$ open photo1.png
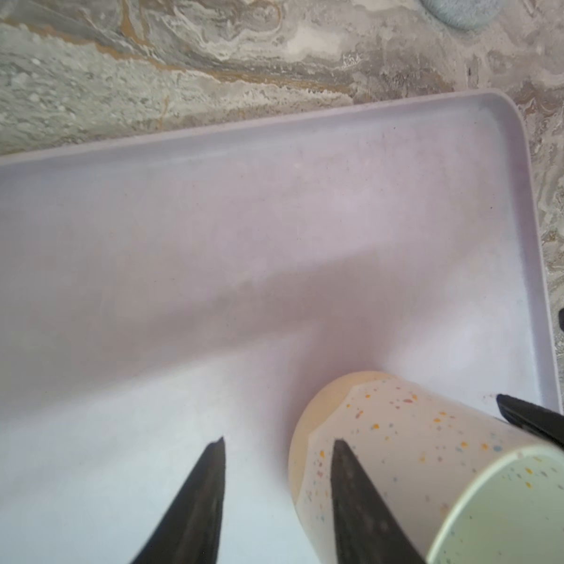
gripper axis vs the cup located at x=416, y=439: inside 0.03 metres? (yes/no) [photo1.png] no
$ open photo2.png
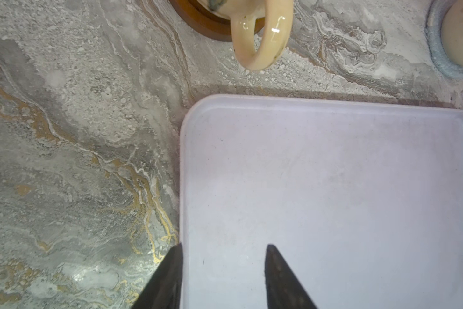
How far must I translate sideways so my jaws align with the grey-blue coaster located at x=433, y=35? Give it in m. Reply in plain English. For the grey-blue coaster located at x=433, y=35: 0.265 metres to the right.
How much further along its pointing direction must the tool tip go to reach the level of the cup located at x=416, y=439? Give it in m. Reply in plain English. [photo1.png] Around 0.012 metres forward.
